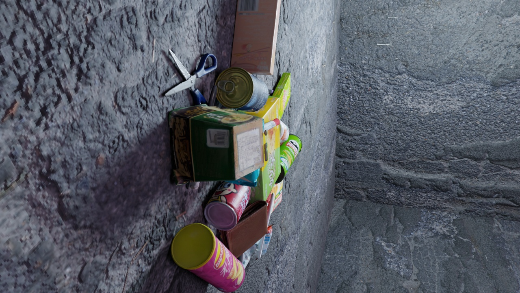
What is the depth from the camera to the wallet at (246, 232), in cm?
81.3
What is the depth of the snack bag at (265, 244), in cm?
99.5
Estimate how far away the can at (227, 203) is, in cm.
71.5
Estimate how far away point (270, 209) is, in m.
0.948
